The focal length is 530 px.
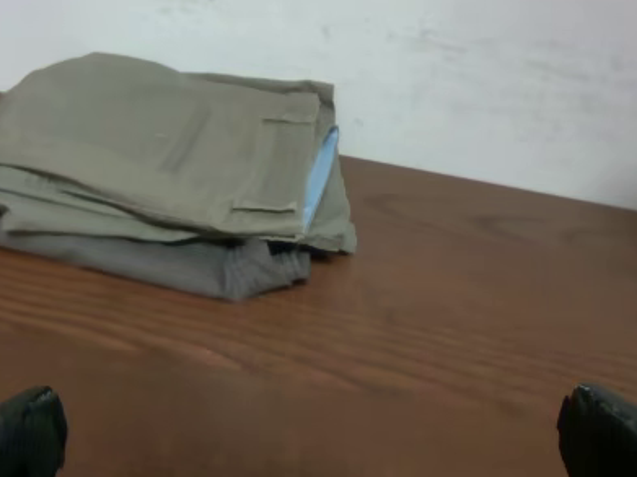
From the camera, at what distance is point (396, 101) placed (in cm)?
58.1

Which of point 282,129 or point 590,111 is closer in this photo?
point 282,129

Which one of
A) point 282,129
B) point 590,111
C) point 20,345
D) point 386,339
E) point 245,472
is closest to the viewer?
point 245,472

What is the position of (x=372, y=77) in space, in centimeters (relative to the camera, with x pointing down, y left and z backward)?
(-17.4, -5.8, -56.9)

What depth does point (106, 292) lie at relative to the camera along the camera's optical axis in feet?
1.17

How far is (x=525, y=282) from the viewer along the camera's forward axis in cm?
46.0

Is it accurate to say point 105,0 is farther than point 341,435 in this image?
Yes

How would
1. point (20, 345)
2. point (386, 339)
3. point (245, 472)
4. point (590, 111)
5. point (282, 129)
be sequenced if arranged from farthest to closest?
1. point (590, 111)
2. point (282, 129)
3. point (386, 339)
4. point (20, 345)
5. point (245, 472)

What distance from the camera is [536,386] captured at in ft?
1.17

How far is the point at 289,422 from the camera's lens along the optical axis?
296 mm

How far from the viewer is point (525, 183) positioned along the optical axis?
24.49 inches

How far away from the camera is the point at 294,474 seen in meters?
0.27

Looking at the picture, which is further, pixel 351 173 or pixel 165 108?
pixel 351 173

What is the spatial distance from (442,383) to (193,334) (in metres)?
0.16

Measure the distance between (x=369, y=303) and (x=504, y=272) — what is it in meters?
0.14

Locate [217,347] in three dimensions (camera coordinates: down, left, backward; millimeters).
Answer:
(68, 64, -334)

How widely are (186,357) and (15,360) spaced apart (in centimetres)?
9.4

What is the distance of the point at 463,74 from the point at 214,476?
0.47 m

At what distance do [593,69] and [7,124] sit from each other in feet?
1.82

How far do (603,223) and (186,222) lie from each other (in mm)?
466

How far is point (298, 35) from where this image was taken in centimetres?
55.0

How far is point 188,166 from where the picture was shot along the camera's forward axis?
0.43 metres

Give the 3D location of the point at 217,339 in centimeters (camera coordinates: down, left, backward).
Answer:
(6.4, 6.5, -33.9)
